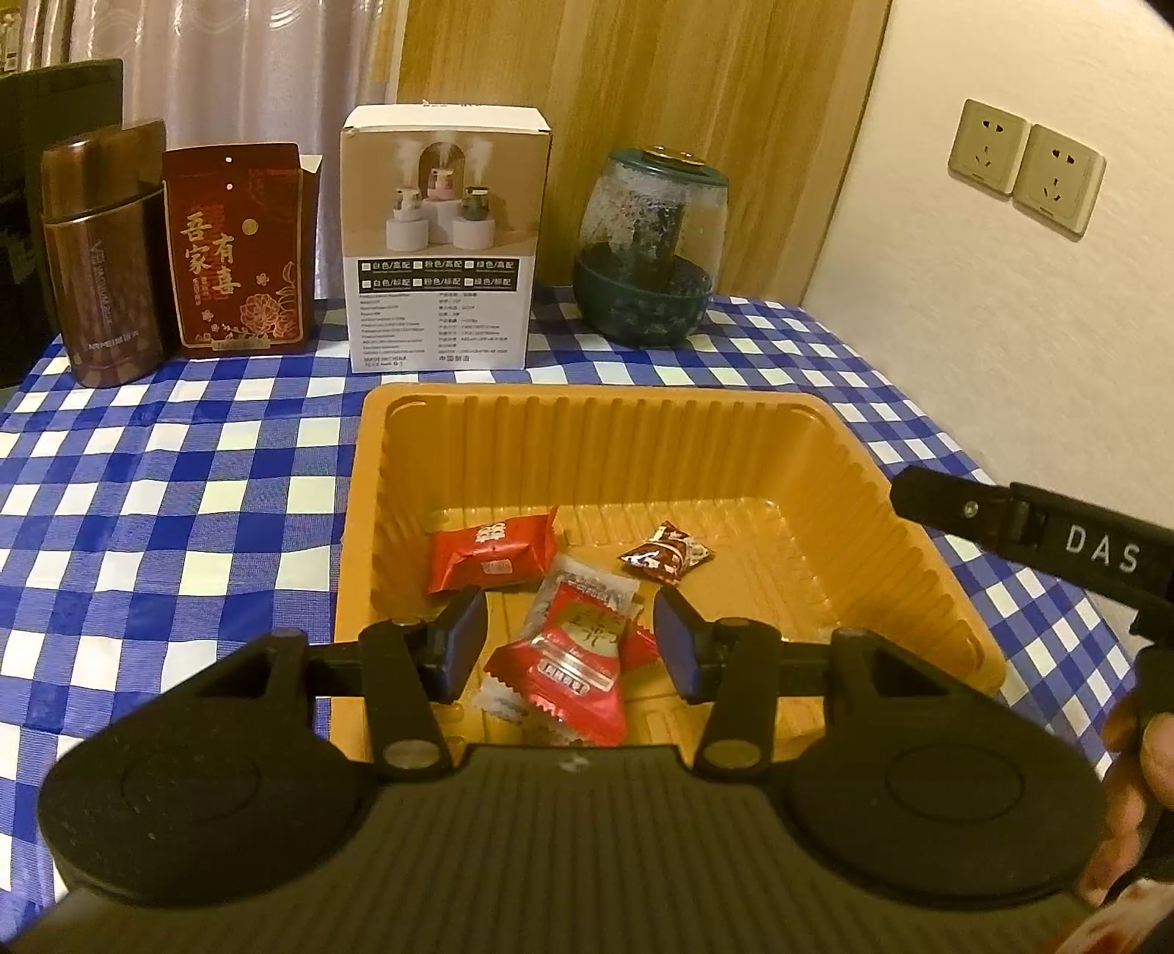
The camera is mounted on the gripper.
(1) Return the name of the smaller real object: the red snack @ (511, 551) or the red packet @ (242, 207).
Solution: the red snack
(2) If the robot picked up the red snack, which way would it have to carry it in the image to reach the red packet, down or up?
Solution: up
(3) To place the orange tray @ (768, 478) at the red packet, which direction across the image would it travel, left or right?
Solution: left
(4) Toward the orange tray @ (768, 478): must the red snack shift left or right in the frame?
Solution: right
